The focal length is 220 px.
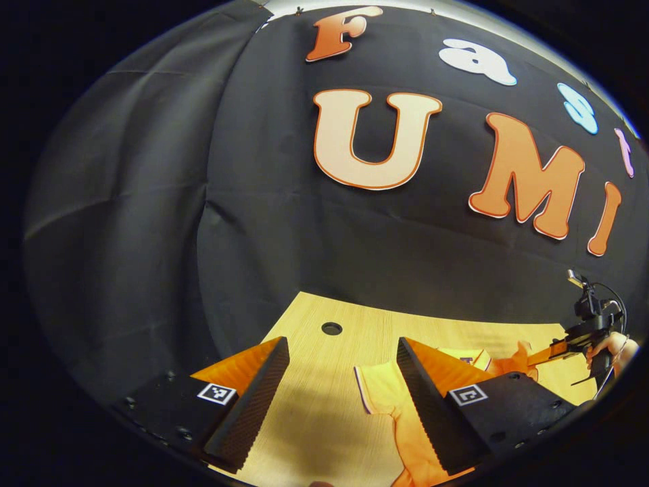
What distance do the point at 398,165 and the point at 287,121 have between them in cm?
33.7

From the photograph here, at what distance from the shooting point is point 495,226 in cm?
42.0

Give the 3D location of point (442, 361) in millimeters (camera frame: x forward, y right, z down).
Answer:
(95, 67, 79)

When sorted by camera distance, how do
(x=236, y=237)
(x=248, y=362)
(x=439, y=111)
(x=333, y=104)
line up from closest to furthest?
(x=248, y=362), (x=439, y=111), (x=333, y=104), (x=236, y=237)

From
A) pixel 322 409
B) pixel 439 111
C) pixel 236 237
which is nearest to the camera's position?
pixel 322 409

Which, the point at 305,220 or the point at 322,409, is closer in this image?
the point at 322,409

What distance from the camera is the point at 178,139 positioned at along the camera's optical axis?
392mm

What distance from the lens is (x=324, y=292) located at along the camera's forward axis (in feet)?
2.191

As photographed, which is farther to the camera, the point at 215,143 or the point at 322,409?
the point at 215,143

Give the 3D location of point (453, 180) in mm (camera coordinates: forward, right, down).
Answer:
(425, 300, -172)

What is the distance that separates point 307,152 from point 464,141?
1.334 feet

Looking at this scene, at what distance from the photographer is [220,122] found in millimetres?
471

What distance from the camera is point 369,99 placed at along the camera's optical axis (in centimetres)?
42.8

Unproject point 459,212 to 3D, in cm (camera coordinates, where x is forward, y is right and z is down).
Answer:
(44.9, 32.7, -8.9)

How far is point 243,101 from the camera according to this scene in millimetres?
461

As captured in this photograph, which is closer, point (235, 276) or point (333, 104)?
point (333, 104)

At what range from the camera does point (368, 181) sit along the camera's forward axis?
512mm

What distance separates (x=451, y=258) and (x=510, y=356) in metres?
0.401

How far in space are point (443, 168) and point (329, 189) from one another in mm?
298

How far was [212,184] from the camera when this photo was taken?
531 millimetres

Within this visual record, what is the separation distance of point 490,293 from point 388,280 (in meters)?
0.336

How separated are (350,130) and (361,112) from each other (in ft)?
0.215

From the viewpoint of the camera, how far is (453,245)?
489mm
